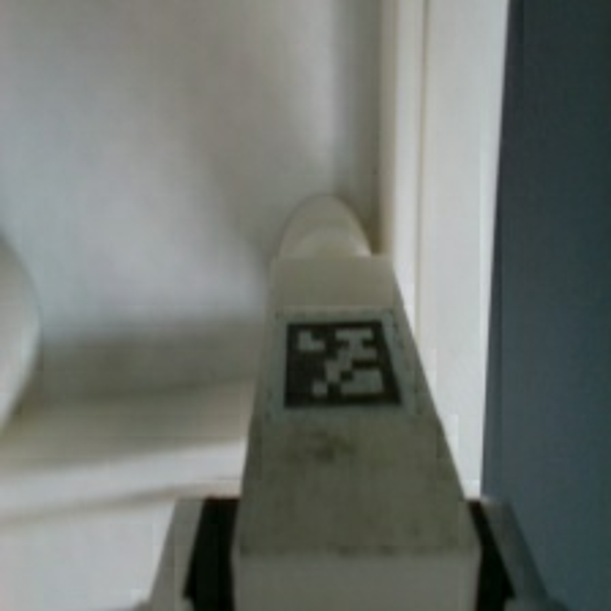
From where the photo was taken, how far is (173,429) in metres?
0.139

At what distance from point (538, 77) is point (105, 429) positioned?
157mm

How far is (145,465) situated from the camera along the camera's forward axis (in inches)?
5.21

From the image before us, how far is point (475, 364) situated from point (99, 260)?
0.123 metres

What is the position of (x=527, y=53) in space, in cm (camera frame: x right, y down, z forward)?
(7.1, -4.5, 14.1)

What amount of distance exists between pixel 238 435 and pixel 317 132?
0.198 ft

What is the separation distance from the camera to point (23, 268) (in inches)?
5.72

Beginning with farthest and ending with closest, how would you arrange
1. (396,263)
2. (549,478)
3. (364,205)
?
(549,478)
(364,205)
(396,263)

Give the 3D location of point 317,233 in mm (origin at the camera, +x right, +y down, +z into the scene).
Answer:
(2, -11, 124)

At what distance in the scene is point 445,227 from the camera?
0.121m

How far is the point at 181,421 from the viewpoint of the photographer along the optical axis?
142 millimetres

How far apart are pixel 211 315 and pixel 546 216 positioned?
0.119m

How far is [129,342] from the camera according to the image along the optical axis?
0.152 metres

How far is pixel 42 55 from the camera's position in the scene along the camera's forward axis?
0.134 metres

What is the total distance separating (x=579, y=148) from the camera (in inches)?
5.78

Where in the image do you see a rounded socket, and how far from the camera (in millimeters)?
[328,225], 127 millimeters

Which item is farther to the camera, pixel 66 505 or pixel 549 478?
pixel 549 478

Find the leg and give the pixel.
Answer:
(342,410)

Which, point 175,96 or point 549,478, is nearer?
point 175,96
